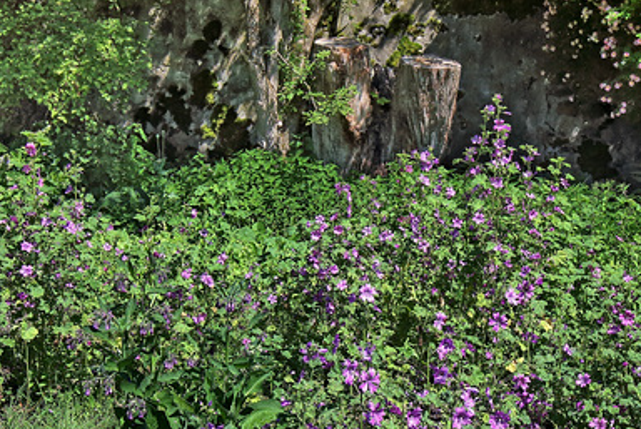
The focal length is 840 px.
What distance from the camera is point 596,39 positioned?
7.23 metres

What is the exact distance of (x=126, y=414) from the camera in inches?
107

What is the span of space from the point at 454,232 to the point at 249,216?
2457 millimetres

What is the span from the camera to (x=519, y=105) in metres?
8.03

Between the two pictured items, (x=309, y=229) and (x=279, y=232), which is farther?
(x=279, y=232)

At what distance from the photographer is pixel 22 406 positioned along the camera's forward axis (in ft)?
12.6

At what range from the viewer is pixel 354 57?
700 cm

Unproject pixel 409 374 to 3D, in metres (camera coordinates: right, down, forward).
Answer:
(0.39, 0.71, 3.71)

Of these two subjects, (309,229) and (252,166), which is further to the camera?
(252,166)

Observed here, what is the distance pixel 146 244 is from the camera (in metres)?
3.90

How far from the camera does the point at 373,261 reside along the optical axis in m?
3.69

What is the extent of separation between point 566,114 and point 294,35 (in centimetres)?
264

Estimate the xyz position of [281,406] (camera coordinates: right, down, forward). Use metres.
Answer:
(-0.13, 0.62, 2.69)

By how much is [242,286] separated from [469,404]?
144cm

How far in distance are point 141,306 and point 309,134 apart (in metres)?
4.42

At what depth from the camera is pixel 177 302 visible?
10.9 feet

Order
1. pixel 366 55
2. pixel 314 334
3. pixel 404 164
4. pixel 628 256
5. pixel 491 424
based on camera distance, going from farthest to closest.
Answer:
pixel 366 55, pixel 404 164, pixel 628 256, pixel 314 334, pixel 491 424

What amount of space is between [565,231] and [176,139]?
4765 millimetres

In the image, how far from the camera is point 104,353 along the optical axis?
3.86 metres

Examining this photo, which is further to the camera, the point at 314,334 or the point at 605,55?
the point at 605,55

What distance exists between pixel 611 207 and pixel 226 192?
2.91m

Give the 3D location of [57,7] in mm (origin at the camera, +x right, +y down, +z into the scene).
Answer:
(-2269, -1782, 7351)

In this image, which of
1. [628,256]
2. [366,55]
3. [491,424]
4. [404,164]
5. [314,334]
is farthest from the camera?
[366,55]
